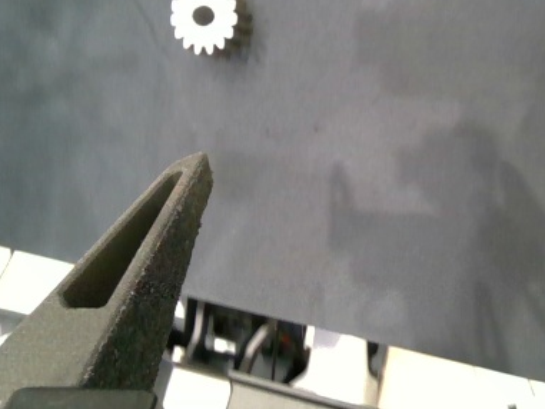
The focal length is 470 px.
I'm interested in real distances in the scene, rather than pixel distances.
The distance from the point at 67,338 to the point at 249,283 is 0.245 meters.
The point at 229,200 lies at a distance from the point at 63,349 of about 0.240 meters.
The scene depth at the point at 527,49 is 0.237 meters.
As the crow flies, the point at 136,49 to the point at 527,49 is 0.245 meters.
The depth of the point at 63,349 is 0.076 meters.
